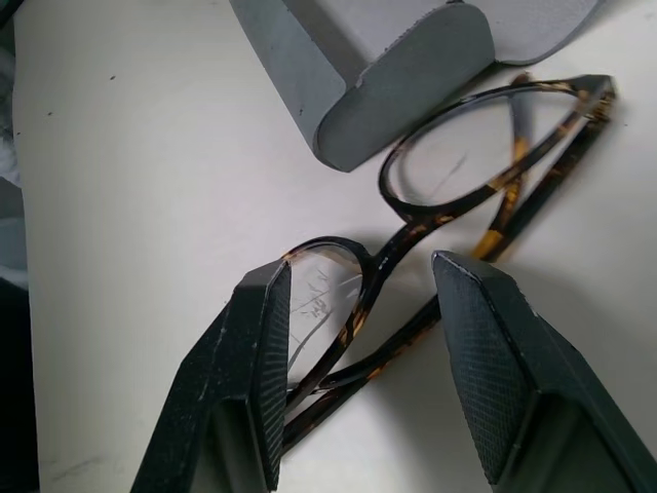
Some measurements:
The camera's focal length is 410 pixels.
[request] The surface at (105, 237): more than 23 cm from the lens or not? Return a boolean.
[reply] False
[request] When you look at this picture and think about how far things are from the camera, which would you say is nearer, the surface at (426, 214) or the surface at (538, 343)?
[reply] The surface at (538, 343)
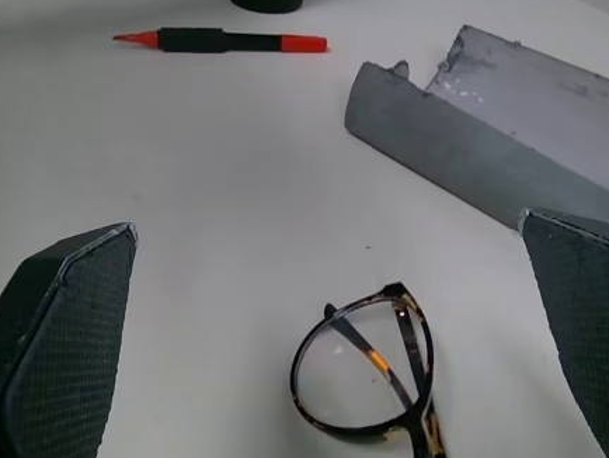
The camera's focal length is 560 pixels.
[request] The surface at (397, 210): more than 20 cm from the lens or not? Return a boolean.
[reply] True
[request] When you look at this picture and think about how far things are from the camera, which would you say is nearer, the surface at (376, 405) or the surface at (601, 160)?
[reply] The surface at (376, 405)
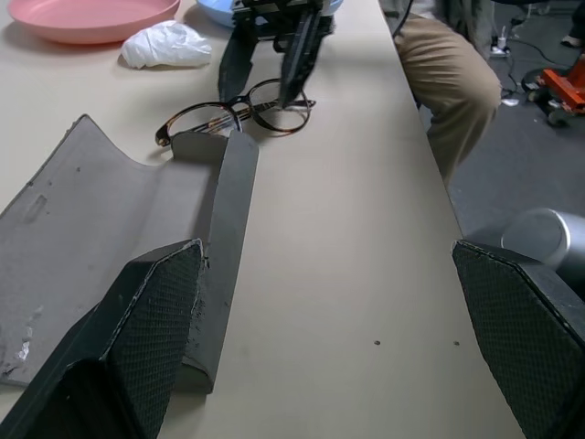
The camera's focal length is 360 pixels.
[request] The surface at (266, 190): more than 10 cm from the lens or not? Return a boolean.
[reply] True
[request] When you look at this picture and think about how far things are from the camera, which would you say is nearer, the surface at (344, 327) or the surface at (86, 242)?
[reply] The surface at (344, 327)
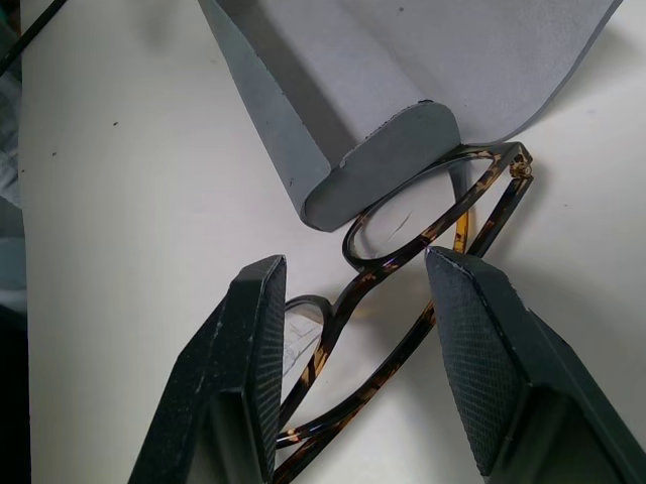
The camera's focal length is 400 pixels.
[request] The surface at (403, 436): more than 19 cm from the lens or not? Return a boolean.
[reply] False
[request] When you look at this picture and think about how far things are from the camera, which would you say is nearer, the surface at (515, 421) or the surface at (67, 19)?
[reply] The surface at (515, 421)
